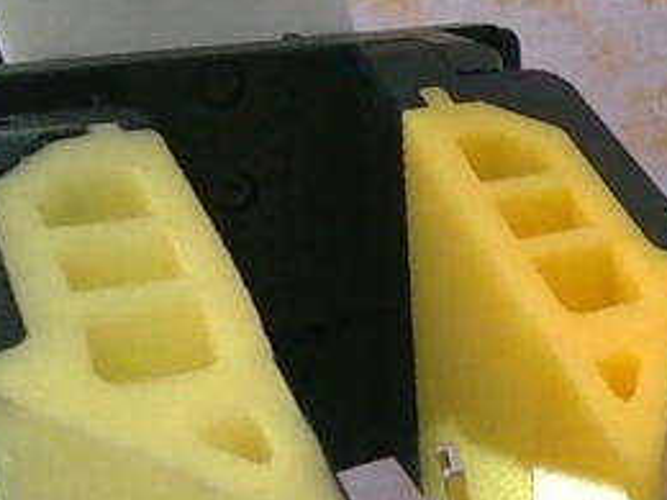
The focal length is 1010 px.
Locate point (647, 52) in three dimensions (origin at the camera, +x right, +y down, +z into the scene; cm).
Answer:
(20.1, -12.8, 62.9)

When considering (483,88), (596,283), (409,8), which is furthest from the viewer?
(409,8)

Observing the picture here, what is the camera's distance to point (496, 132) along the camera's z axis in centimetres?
12.7

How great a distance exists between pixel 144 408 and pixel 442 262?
0.156 ft

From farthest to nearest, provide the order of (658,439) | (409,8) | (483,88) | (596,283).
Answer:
1. (409,8)
2. (483,88)
3. (596,283)
4. (658,439)

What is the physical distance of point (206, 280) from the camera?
0.100 m

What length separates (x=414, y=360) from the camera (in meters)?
0.138

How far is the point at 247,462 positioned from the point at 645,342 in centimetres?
4.2

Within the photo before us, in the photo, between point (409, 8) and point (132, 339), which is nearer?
point (132, 339)

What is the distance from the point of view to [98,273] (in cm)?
10.2

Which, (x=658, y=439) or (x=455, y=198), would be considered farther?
(x=455, y=198)

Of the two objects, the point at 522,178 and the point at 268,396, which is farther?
the point at 522,178

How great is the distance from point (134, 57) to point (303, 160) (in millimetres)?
26

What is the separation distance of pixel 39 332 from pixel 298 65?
63mm

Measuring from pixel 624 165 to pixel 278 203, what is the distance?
0.051 m

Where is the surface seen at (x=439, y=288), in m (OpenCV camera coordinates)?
(0.013, 0.005, 0.125)

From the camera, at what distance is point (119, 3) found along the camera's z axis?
14.4 centimetres

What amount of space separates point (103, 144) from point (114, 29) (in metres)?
0.033

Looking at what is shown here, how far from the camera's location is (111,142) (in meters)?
0.119

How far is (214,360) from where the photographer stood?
9.3cm

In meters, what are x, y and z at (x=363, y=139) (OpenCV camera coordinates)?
(0.005, -0.016, 0.147)

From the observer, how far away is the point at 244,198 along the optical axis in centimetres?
14.7

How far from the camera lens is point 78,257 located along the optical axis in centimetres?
10.2
